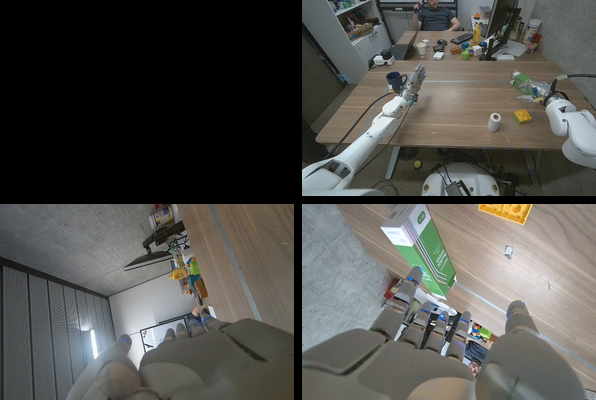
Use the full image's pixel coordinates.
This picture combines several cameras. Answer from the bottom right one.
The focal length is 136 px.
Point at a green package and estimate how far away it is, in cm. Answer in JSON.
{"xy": [418, 241], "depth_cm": 26.4}
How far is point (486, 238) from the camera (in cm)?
25.5
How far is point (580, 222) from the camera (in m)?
0.171
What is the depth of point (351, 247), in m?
0.542
